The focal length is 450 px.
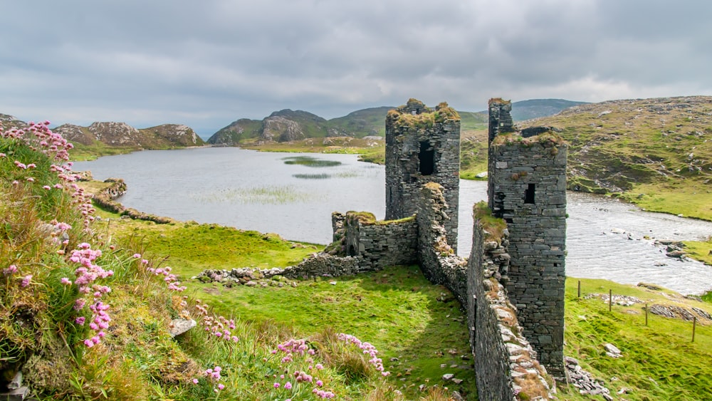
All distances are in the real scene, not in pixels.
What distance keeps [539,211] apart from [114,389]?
11059 mm

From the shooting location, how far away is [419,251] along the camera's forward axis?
17.9 meters

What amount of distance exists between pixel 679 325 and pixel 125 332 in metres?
23.0

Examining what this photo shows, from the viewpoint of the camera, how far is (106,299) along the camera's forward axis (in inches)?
229

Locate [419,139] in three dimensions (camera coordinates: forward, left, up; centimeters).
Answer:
(2169, -310, 295)

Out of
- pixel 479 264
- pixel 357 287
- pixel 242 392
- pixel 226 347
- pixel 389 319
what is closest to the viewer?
pixel 242 392

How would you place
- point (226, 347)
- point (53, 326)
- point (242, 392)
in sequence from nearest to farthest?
1. point (53, 326)
2. point (242, 392)
3. point (226, 347)

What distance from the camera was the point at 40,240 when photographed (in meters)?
5.26

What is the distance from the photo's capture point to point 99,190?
52.3 m

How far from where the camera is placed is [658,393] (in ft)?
45.2

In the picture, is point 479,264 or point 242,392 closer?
point 242,392

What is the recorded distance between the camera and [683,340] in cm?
1805

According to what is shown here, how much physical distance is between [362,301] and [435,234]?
3.83 meters

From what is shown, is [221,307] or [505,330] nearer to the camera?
[505,330]

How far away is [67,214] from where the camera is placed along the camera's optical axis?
706 centimetres

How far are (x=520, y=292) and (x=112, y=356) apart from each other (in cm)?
1076

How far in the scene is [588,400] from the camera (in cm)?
1280

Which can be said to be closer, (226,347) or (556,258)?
(226,347)

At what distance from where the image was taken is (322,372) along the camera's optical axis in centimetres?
805

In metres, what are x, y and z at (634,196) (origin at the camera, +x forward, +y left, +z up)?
(71.19, -44.55, 0.57)

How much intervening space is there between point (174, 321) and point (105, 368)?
1.74m

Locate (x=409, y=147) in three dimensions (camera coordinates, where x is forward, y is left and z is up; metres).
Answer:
(21.64, -2.58, 2.56)

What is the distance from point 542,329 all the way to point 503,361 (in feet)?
21.8
